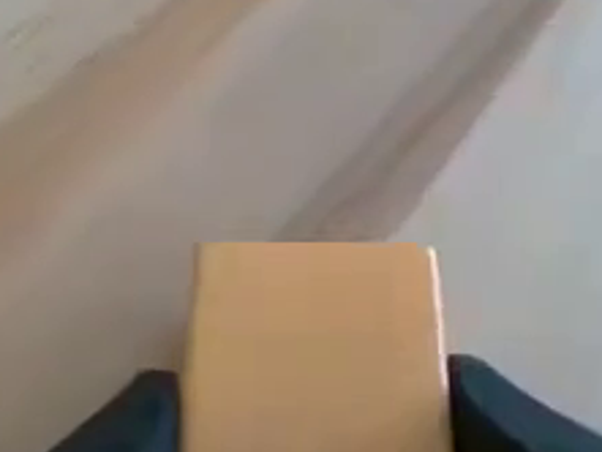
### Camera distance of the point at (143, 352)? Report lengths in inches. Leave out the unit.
5.0

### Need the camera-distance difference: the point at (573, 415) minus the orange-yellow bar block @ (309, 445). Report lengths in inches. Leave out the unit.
1.2

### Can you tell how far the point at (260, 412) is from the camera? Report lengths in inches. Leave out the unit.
3.8

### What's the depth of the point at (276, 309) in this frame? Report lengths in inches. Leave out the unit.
4.1

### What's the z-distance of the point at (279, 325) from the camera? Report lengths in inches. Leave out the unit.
4.0

